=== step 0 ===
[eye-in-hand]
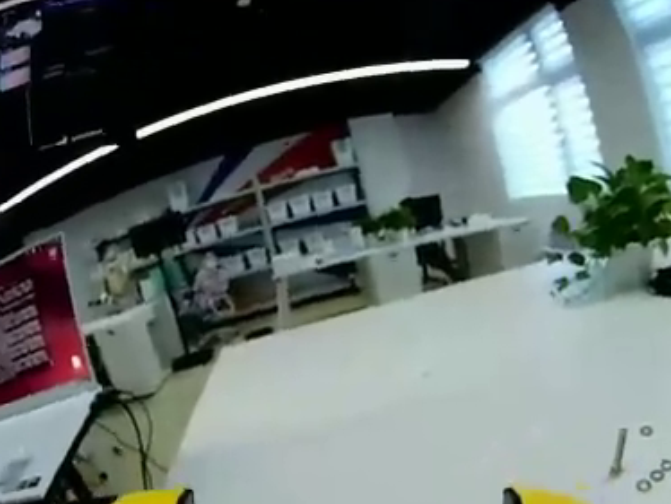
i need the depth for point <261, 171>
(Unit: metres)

Depth: 6.03 metres.

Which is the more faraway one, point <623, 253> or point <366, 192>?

Point <366, 192> sits farther back.

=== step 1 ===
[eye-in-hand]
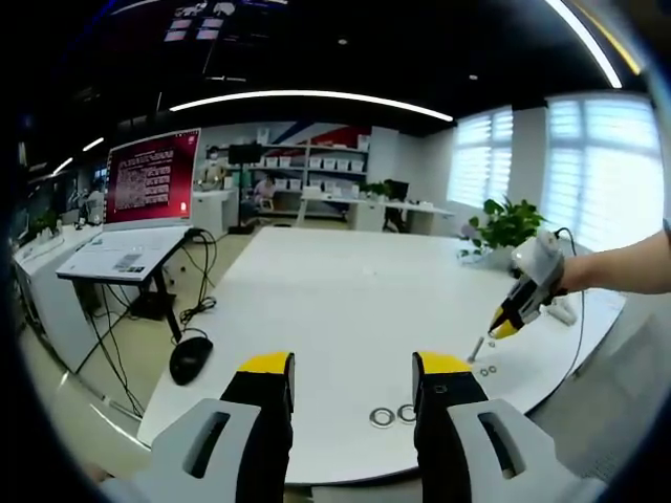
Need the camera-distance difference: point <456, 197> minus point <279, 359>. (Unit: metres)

Around 3.88 metres, I think.

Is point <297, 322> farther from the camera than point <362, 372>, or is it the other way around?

It would be point <297, 322>.

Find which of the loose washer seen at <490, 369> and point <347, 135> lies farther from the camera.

Point <347, 135>, it's more distant.

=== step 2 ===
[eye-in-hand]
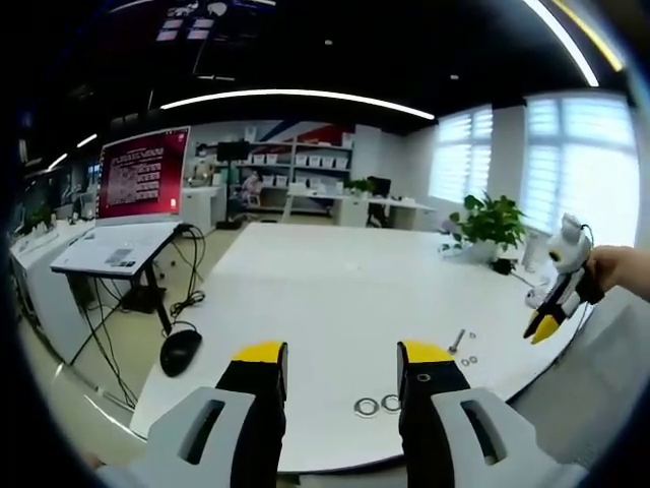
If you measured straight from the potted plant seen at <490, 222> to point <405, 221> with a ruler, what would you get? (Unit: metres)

Roughly 3.03 metres in a straight line.

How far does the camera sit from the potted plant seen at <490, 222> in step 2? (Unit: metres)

Approximately 0.83 metres.

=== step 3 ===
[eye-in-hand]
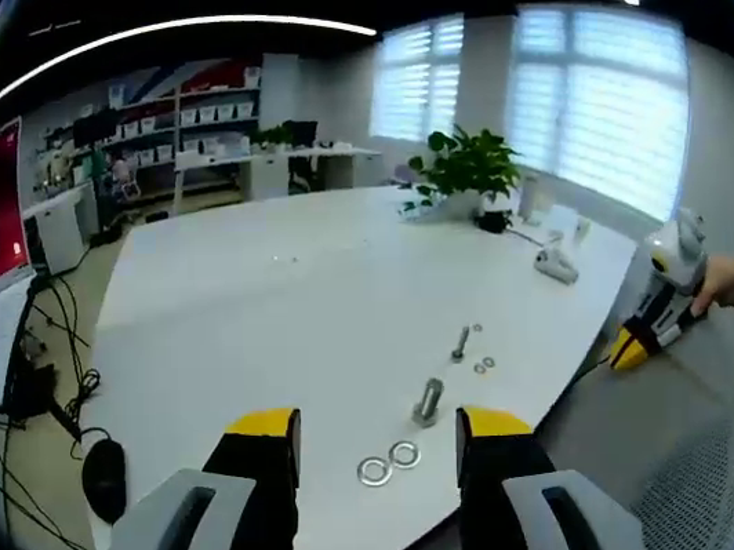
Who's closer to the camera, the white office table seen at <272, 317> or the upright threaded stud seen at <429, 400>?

The upright threaded stud is in front.

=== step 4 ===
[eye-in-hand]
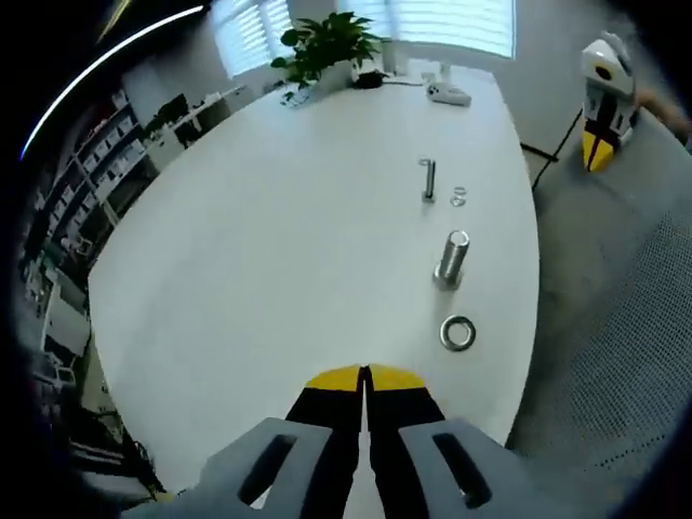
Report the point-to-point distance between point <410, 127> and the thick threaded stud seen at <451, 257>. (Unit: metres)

~0.39 metres

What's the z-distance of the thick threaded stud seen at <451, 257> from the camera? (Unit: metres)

0.19 metres.

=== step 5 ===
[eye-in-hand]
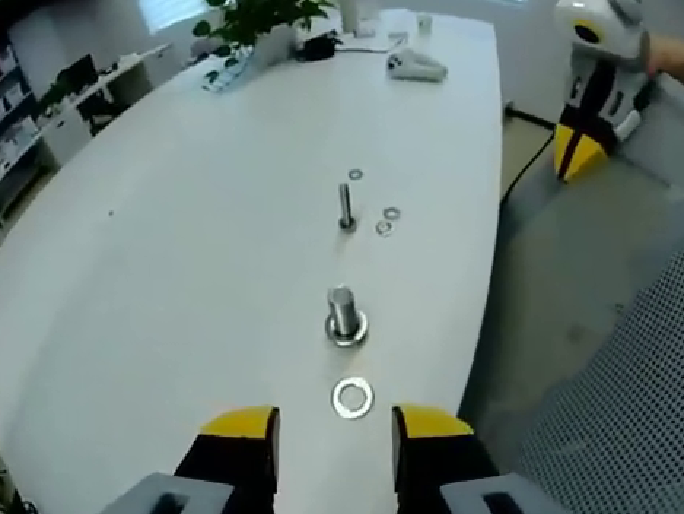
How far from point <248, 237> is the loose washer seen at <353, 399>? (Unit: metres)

About 0.22 metres apart.

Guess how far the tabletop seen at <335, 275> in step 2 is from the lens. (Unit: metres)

Its depth is about 0.68 metres.

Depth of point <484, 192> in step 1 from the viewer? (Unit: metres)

The depth is 3.14 metres.

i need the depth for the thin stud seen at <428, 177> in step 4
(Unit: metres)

Roughly 0.27 metres from the viewpoint.

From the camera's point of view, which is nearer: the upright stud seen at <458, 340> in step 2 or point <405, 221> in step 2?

Pretty sure it's the upright stud seen at <458, 340> in step 2.

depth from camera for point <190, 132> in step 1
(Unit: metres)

0.40 metres from the camera.

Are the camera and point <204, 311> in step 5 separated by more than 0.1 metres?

Yes

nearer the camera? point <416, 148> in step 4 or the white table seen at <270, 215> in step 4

The nearer one is the white table seen at <270, 215> in step 4.

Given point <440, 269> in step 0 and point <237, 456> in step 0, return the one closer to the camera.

Point <237, 456> in step 0 is closest.

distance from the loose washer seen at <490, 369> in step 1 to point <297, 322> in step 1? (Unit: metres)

About 0.42 metres, straight-line.

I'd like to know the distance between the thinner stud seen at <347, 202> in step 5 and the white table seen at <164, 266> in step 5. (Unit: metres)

Roughly 0.25 metres in a straight line.

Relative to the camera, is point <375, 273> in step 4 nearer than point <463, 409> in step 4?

No

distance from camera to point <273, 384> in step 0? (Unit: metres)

Estimated at 0.81 metres.

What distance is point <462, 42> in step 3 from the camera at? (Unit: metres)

Estimated at 2.44 metres.

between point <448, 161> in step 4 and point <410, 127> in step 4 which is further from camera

Point <410, 127> in step 4 is the farther one.

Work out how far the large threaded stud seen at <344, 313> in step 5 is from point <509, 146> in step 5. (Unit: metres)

Just about 1.80 metres.

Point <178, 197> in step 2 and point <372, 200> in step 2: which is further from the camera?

Point <372, 200> in step 2 is further away.

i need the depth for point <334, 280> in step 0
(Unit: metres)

About 5.52 metres from the camera.

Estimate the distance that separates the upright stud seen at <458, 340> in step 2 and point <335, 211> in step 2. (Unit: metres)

roughly 3.79 metres

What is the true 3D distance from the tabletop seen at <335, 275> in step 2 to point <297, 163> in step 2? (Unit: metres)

The distance is about 5.49 metres.

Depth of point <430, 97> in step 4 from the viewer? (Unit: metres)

It's 0.53 metres away.

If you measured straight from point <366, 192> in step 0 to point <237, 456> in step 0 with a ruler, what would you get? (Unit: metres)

I get 5.73 metres.

